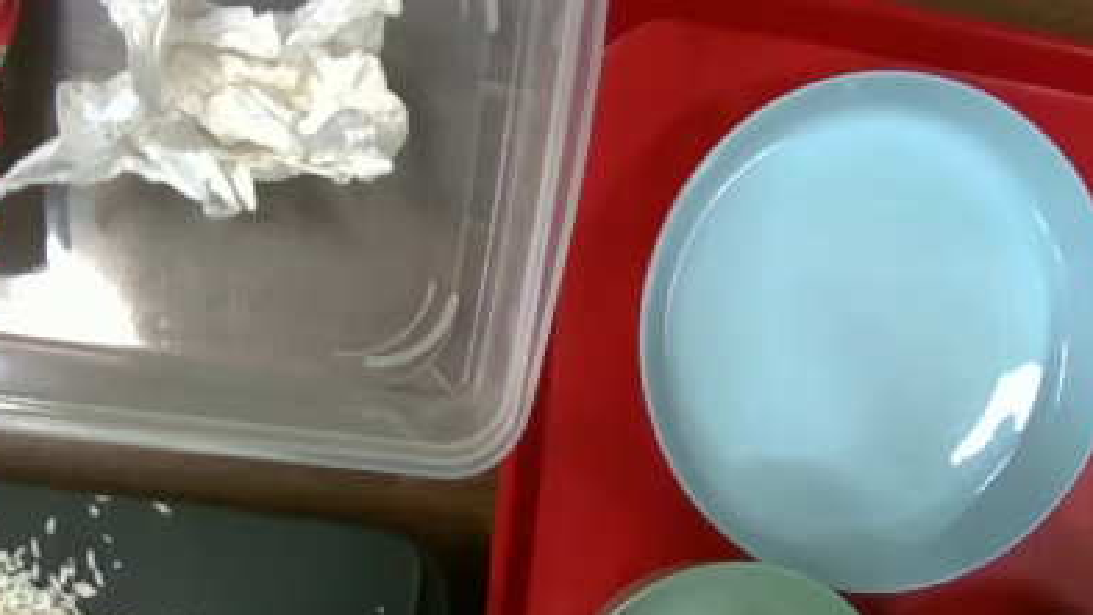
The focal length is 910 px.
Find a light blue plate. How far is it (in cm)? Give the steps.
Location: (885, 310)
Edge pixels: (881, 73), (881, 591)
Apparent span = 591 − 73 = 518 px
Physical span ≈ 18.6 cm
Depth = focal length × physical span / apparent span = 910 × 18.6 / 518 = 32.7 cm
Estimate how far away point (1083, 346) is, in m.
0.343
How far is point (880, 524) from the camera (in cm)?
34.4
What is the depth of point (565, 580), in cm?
32.7
